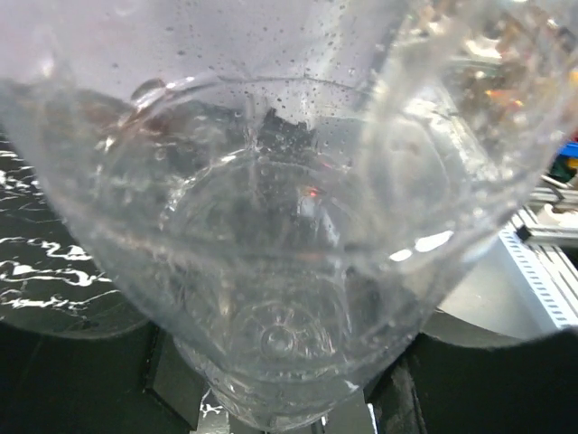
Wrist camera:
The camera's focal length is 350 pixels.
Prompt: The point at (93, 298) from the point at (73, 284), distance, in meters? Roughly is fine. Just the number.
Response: 0.03

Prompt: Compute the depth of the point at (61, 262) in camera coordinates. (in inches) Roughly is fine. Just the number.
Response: 18

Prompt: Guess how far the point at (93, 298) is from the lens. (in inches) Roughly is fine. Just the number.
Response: 17

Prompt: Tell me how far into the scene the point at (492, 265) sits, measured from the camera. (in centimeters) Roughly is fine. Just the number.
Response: 62

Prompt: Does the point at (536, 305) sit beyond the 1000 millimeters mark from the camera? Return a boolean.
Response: False

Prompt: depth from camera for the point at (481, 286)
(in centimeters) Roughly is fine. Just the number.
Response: 58

